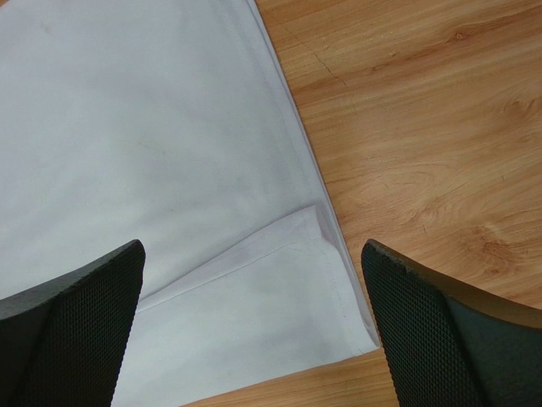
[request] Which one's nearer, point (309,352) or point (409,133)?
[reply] Pretty sure it's point (409,133).
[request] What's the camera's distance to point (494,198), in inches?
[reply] About 9.8 inches.
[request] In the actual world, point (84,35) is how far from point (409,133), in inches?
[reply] Around 9.3 inches.
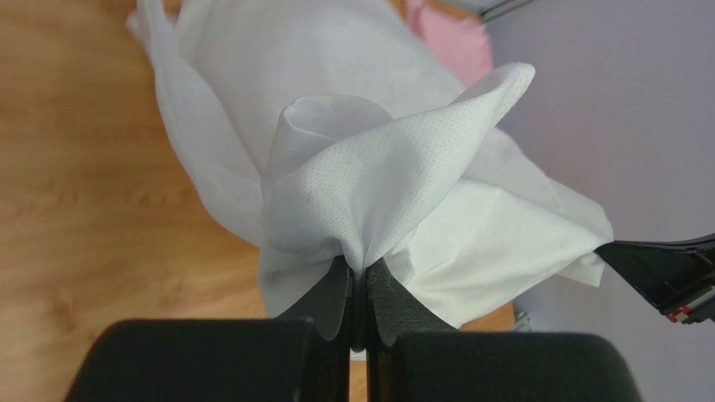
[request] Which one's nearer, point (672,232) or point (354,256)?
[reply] Pretty sure it's point (354,256).
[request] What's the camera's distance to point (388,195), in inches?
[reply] About 4.8 inches.
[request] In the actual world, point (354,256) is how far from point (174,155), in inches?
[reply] Around 13.3 inches.
